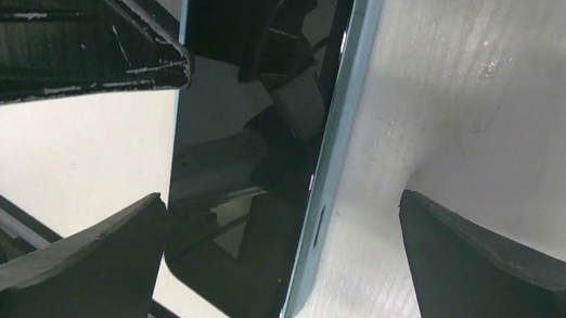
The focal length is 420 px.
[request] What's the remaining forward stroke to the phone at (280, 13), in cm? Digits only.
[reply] 4.5
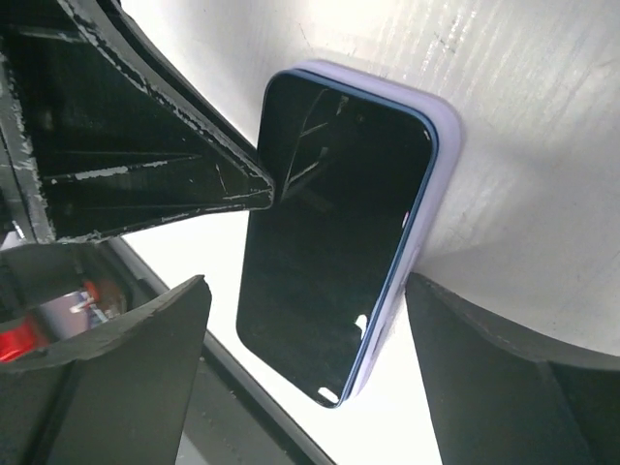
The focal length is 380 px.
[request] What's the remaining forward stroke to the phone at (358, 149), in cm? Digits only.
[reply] 2.7
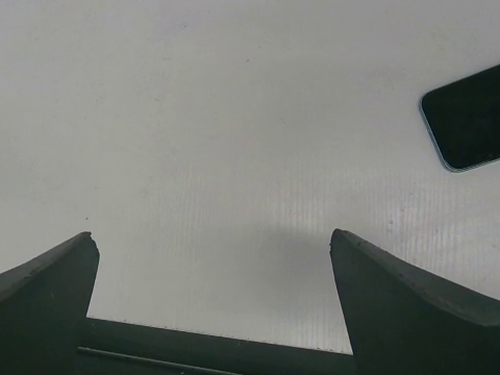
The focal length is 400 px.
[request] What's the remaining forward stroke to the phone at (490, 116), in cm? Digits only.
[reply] 16.3
